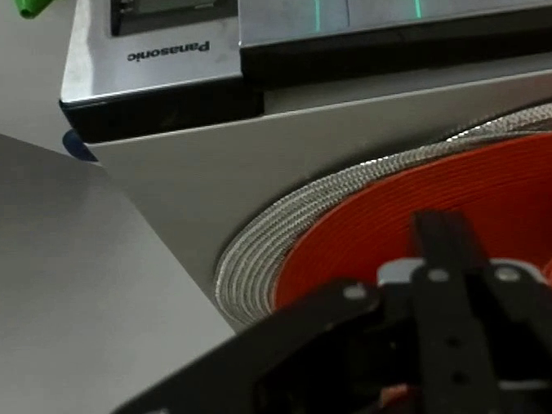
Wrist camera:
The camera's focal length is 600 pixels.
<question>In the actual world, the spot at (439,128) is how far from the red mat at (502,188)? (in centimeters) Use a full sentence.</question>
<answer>As the crow flies, the spot at (439,128) to the red mat at (502,188) is 5.5 centimetres.</answer>
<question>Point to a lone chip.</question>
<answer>I can't spot any lone chip.</answer>
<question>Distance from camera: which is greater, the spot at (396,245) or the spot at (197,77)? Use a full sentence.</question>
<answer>Of the spot at (396,245) and the spot at (197,77), the camera is farther from the spot at (396,245).</answer>
